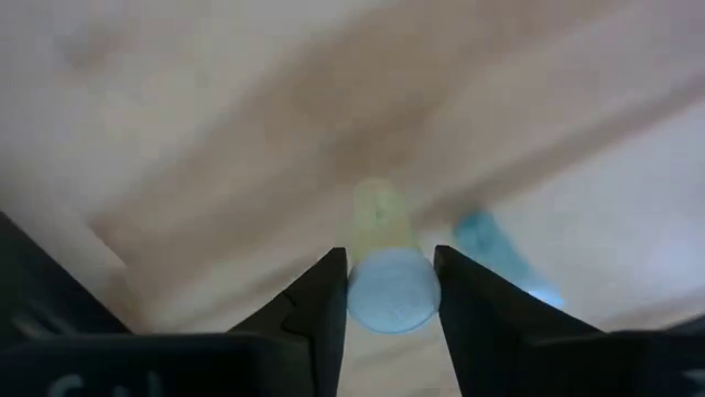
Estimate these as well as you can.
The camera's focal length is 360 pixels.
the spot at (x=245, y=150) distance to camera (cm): 16.1
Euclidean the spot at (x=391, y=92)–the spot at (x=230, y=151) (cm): 7.6
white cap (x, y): (x=393, y=289)
